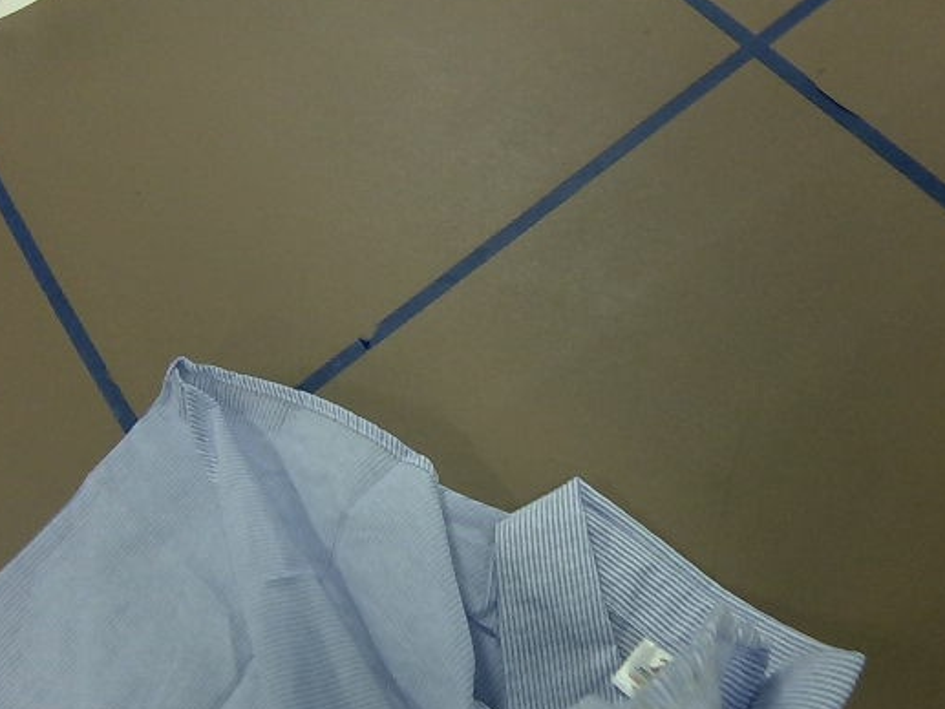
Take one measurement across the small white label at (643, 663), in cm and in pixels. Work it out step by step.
Physical size ≈ 2.5 cm
Opposite edges: (619, 688), (660, 647)
Apparent size = √((660 − 619)² + (688 − 647)²) = 58 px
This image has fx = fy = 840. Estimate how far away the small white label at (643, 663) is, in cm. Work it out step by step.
Depth = focal length × physical size / apparent size = 840 × 2.5 / 58 = 36.2 cm
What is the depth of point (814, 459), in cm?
37.6
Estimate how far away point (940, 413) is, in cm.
37.2
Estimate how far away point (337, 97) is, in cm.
50.8
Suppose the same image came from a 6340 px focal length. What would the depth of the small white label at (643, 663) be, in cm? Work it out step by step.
Depth = focal length × physical size / apparent size = 6340 × 2.5 / 58 = 273.3 cm
